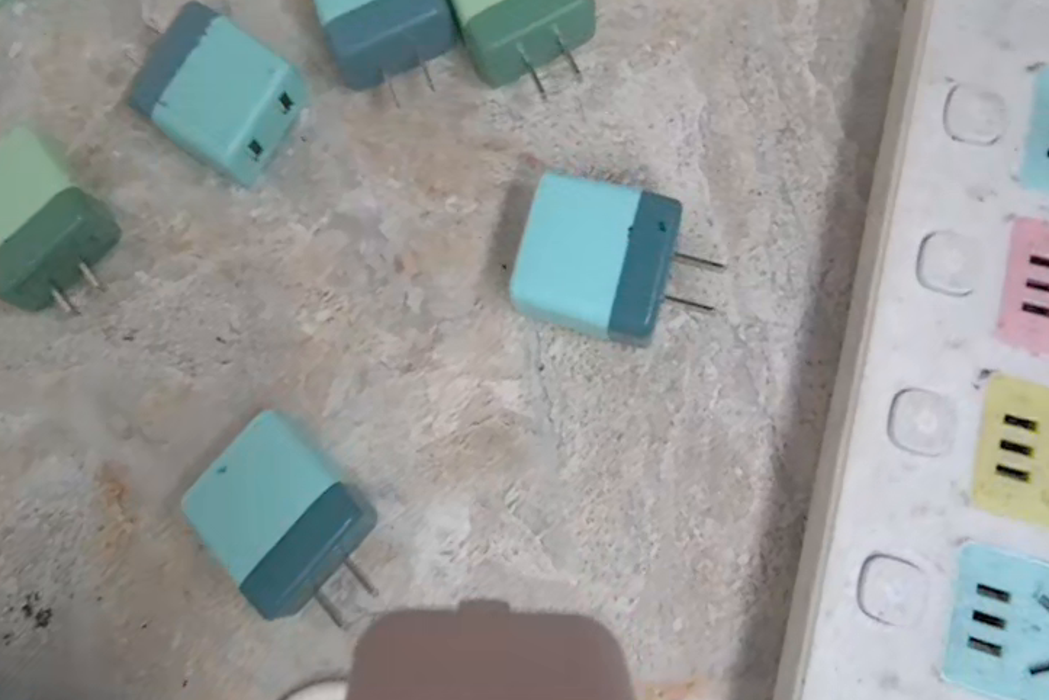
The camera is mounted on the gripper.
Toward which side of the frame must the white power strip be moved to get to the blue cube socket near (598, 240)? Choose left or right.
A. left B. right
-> A
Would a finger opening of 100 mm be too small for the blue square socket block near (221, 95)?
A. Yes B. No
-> B
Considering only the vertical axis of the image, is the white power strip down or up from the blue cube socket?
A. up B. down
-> B
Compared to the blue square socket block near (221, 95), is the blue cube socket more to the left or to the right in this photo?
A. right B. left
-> A
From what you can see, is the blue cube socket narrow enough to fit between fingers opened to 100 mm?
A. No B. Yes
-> B
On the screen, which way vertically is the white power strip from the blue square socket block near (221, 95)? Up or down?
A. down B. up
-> A
